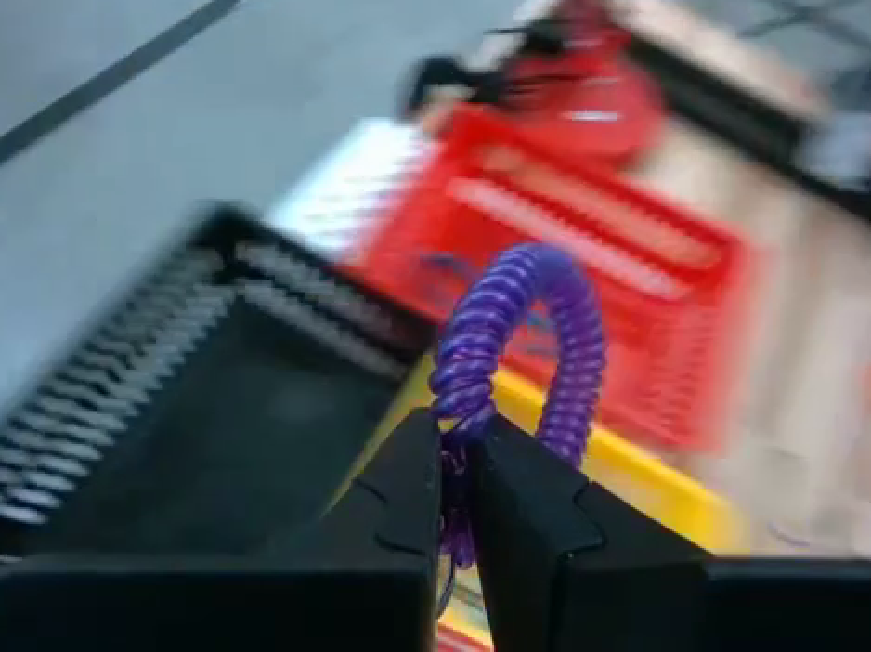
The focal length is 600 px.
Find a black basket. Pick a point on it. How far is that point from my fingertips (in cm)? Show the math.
Where the fingertips would meet: at (454, 429), depth ≈ 11.0 cm
Black basket: at (155, 420), depth ≈ 24.4 cm
Ahead = object depth - fingertip depth = 24.4 - 11.0 = 13.4 cm
Right of the fingertips ≈ -10.9 cm
Down from the fingertips ≈ 2.0 cm
Total distance = √(ahead² + right² + down²) = √(13.4² + (-10.9)² + 2.0²) = 17.4 cm
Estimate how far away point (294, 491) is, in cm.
24.1
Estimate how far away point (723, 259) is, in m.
0.271
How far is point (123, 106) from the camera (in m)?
1.601
